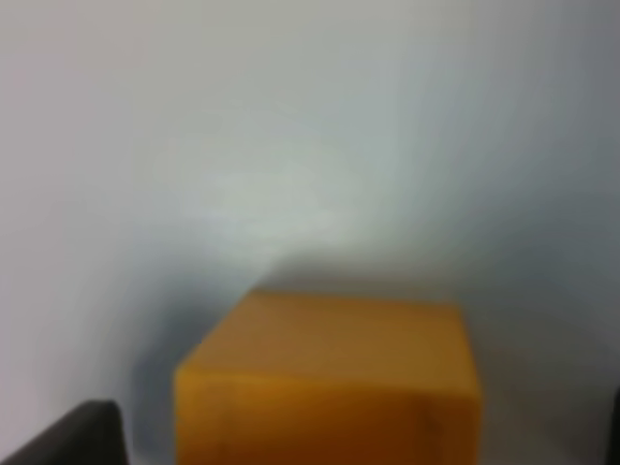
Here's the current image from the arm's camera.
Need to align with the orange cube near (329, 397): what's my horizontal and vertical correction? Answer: 0.2 in to the left and 1.0 in up to line up with the orange cube near (329, 397).
